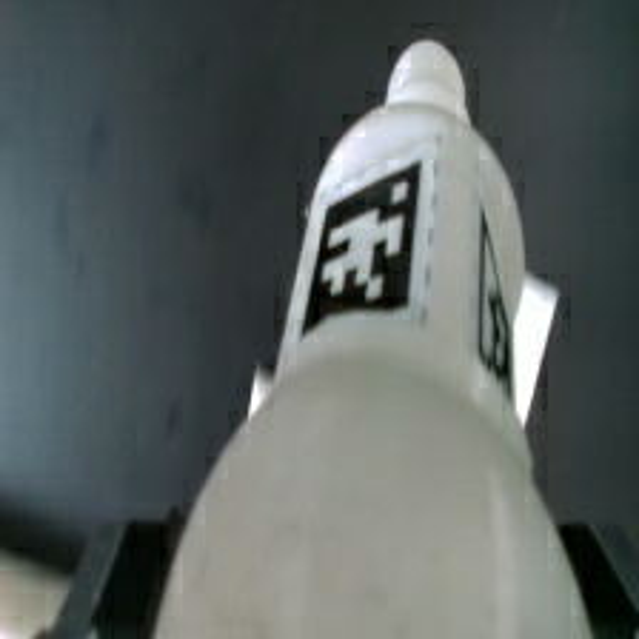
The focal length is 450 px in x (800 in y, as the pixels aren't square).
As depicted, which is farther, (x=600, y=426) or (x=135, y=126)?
(x=600, y=426)

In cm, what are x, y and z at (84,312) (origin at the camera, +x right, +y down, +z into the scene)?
(-10.6, -0.1, 20.0)

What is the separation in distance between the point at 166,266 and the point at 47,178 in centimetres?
5.3

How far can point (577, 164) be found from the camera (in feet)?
0.671

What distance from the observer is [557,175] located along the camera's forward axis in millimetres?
205

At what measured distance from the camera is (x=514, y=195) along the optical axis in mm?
204

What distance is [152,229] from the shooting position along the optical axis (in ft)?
0.646

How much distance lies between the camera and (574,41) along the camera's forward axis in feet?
0.647

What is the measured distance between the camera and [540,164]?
0.203 metres

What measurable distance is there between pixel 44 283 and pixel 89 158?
3.8 cm

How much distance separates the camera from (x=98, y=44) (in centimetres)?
18.6

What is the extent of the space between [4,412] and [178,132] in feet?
0.355

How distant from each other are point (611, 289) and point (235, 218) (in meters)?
0.176

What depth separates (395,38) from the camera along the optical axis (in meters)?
0.192

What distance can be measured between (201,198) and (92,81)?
1.98 inches

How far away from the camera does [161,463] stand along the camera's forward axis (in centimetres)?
21.2

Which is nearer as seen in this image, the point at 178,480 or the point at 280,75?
the point at 280,75

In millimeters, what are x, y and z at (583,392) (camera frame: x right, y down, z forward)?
(126, 21, 220)

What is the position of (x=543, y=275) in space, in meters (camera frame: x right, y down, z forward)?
(0.102, -0.010, 0.211)

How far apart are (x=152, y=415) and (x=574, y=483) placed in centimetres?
20.7
